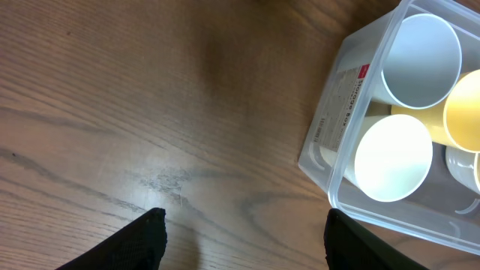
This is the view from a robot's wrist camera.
the container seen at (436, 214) depth	0.33 metres.
the container lateral offset from the gripper axis	0.27 metres right.
